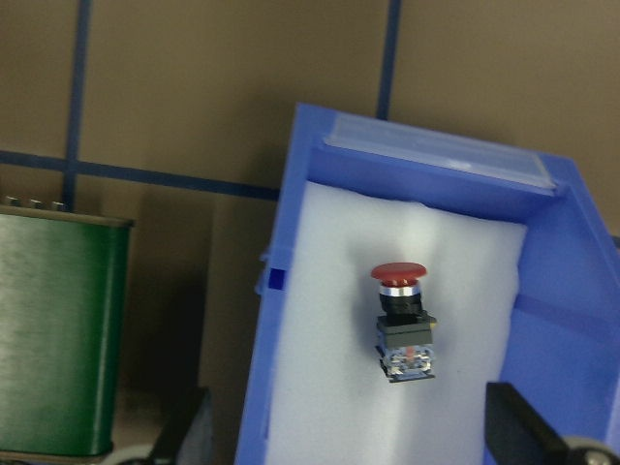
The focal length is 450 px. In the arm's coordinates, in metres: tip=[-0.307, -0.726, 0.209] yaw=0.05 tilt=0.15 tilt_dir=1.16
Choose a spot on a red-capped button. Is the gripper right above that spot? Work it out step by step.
Red-capped button: pixel (394, 275)
Going straight down, the gripper lands at: (313, 317)
Error right in the image ≈ 0.054 m
Error up in the image ≈ 0.031 m
Image right, in the arm's axes = (cos(yaw), sin(yaw)) = (cos(0.05), sin(0.05)) = (0.999, 0.050)
Image up, in the arm's axes = (-sin(yaw), cos(yaw)) = (-0.050, 0.999)
Move = error right × image right + error up × image up = 0.054 × (0.999, 0.050) + 0.031 × (-0.050, 0.999) = (0.052, 0.034) m
Goal = tip + move = (-0.307, -0.726) + (0.052, 0.034) = (-0.255, -0.692) m
Distance to move = √(0.052² + 0.034²) = 0.062 m
Lined up (within 0.02 m)? 0.062 ≥ 0.02, so no
